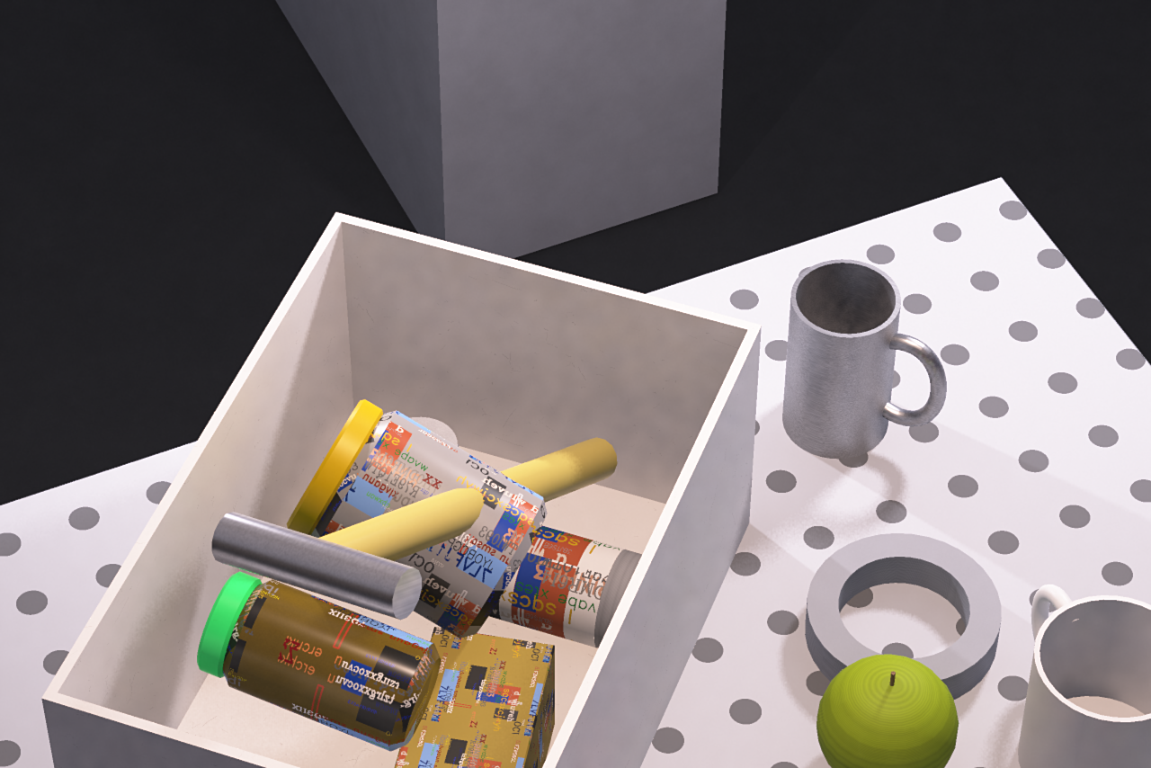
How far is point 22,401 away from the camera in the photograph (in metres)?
3.27

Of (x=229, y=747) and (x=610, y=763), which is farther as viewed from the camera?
(x=610, y=763)

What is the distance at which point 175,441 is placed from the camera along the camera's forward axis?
3231 mm

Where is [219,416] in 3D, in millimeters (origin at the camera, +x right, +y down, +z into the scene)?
(-195, 18, 1856)

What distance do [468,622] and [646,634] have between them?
0.10 meters

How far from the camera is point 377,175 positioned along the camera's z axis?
3483 mm

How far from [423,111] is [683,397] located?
4.421ft

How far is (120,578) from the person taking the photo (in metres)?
1.78

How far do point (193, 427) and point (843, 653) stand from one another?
141.5 centimetres

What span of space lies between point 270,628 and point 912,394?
50.2 cm

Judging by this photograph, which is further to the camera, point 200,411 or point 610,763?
point 200,411

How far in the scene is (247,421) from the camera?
1896 mm

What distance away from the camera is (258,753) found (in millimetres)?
1907

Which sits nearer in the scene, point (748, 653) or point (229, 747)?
point (229, 747)

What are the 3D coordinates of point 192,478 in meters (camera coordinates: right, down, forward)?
(-0.207, 0.051, 1.835)

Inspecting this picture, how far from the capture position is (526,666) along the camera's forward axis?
1859 mm

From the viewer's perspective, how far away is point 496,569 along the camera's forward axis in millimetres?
1816

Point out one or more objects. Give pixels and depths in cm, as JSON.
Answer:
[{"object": "jar", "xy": [411, 473], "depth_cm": 181.9}]
